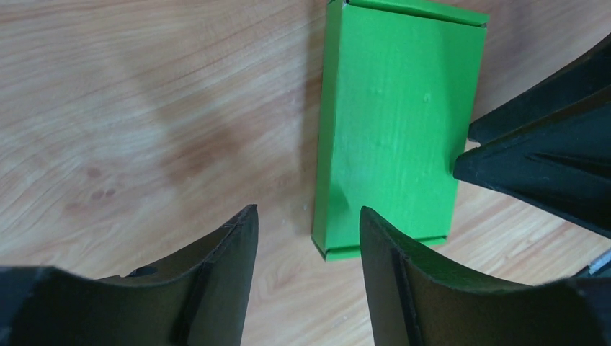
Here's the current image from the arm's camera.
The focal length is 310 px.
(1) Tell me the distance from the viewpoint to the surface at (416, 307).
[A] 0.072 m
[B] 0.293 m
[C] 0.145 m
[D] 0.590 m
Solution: A
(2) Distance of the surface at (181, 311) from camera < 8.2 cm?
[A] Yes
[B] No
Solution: A
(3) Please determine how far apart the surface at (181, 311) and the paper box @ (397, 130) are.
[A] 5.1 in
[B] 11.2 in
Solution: A
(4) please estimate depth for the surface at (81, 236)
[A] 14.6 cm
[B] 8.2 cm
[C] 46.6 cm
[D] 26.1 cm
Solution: A
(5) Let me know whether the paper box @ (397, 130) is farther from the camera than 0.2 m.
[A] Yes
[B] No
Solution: B
